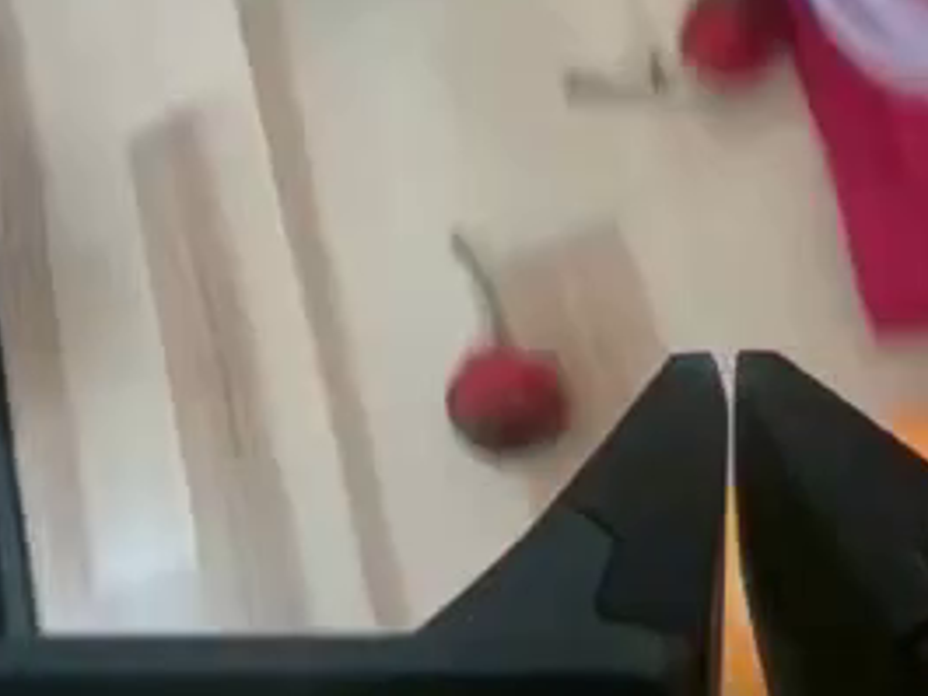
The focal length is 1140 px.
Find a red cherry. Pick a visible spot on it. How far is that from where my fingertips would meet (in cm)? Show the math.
Where the fingertips would meet: pixel (725, 391), depth ≈ 10.9 cm
Red cherry: pixel (509, 389), depth ≈ 22.1 cm
Forward = object depth - fingertip depth = 22.1 - 10.9 = 11.2 cm
Right of the fingertips ≈ -3.1 cm
Down from the fingertips ≈ 1.9 cm
Total distance = √(forward² + right² + down²) = √(11.2² + (-3.1)² + 1.9²) = 11.8 cm
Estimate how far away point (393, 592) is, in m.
0.240
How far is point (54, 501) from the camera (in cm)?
28.5
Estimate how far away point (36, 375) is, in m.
0.296
